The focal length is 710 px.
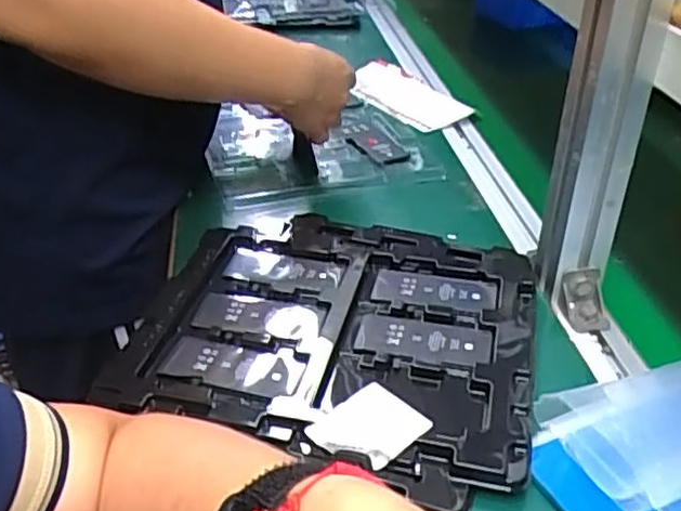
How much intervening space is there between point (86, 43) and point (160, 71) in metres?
0.06

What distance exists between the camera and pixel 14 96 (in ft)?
1.69

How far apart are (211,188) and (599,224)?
14.21 inches

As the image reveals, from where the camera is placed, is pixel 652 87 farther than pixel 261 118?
No

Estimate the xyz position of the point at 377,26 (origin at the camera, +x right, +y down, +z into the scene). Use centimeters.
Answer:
(6.0, -36.8, 114.5)

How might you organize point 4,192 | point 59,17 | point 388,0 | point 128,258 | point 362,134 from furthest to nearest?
point 388,0, point 362,134, point 128,258, point 4,192, point 59,17

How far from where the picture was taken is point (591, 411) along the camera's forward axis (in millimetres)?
445

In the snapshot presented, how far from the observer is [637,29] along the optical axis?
1.441 ft

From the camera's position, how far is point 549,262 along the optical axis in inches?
21.63

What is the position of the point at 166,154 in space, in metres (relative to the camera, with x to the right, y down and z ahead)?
(-0.144, -0.083, 0.588)

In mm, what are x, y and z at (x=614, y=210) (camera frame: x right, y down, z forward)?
(196, -32, 504)

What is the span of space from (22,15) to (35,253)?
0.23 metres

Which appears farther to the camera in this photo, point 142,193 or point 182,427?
point 142,193

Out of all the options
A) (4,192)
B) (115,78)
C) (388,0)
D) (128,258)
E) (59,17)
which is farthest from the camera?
(388,0)

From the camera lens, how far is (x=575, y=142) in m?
0.47

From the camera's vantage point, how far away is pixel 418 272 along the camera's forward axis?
0.55 metres

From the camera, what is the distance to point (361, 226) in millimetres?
622

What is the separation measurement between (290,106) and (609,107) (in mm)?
283

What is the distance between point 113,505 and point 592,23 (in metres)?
0.40

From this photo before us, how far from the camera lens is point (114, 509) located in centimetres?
29.1

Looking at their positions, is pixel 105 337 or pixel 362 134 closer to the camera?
pixel 105 337

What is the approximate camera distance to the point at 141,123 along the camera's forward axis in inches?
21.71

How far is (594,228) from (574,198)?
28 mm
